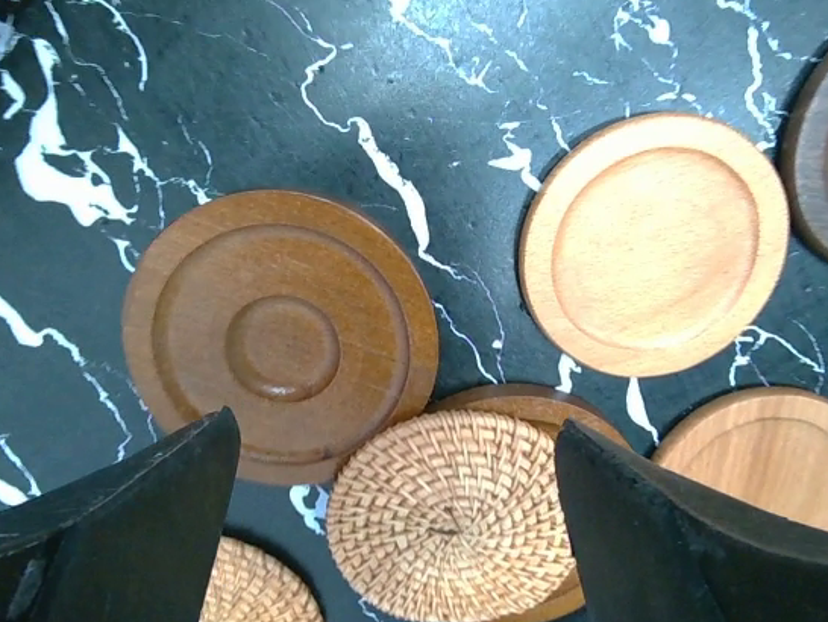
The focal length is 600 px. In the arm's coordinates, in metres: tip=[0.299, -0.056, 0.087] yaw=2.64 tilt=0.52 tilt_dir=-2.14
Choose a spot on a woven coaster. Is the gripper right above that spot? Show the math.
Woven coaster: pixel (446, 528)
Going straight down, the gripper lands at: (389, 343)
Error right in the picture ≈ 0.020 m
Error up in the picture ≈ -0.070 m
Picture right, in the arm's axes = (cos(yaw), sin(yaw)) = (cos(2.64), sin(2.64)) = (-0.877, 0.481)
Picture up, in the arm's axes = (-sin(yaw), cos(yaw)) = (-0.481, -0.877)
Move = error right × picture right + error up × picture up = 0.020 × (-0.877, 0.481) + (-0.070) × (-0.481, -0.877) = (0.016, 0.071) m
New position = tip + move = (0.299, -0.056) + (0.016, 0.071) = (0.315, 0.015) m
Length of the move = √(0.016² + 0.071²) = 0.073 m
Lined up (within 0.02 m)? 0.073 ≥ 0.02, so no
